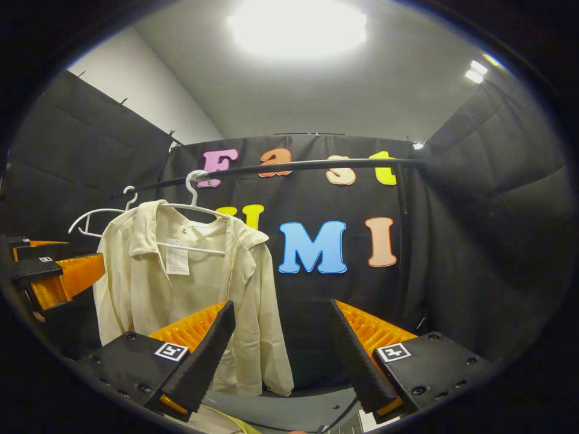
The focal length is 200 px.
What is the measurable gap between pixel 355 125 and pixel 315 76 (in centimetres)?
120.4

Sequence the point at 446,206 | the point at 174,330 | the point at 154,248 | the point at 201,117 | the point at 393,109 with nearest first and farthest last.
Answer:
1. the point at 174,330
2. the point at 154,248
3. the point at 446,206
4. the point at 393,109
5. the point at 201,117

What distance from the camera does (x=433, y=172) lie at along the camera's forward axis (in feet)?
2.818

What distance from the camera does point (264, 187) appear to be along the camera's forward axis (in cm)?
108.9

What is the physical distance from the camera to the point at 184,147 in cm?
125.7

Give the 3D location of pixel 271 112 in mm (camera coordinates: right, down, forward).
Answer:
(-279, -1894, 2662)

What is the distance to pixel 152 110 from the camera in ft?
5.368

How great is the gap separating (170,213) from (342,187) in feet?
2.961

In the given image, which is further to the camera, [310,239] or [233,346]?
[310,239]

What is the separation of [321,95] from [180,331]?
297.0 cm

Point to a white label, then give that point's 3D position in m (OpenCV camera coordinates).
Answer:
(177,260), at (-0.239, 0.105, 0.353)

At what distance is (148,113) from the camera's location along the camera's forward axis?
1.606 m

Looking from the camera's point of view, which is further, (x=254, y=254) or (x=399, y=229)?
(x=399, y=229)

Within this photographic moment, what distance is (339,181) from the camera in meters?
1.063

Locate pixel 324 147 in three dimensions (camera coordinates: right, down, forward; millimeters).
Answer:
(224, -502, 1156)

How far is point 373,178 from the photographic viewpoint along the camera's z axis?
1055 millimetres

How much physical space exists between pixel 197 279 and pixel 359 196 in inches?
36.64

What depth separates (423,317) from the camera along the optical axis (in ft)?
2.522
